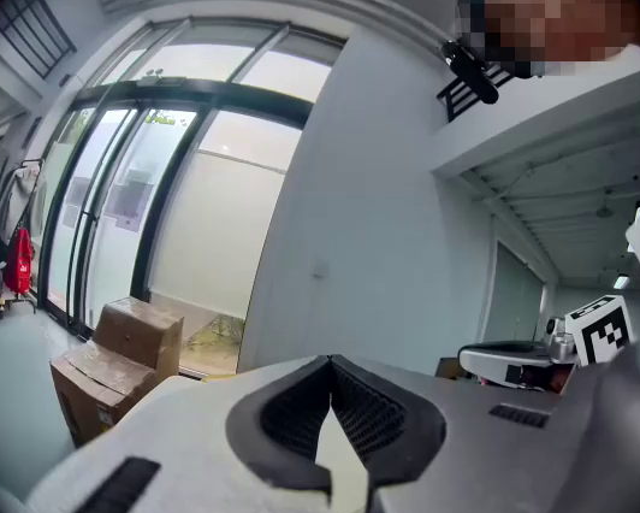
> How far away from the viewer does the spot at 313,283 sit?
113.2 cm
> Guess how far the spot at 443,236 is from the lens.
143.8 cm
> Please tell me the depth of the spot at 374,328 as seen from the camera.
120.7 cm
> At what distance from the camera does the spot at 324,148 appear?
122.1 cm
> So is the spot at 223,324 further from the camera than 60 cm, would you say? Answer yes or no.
yes
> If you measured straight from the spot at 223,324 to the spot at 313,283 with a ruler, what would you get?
82.4 cm
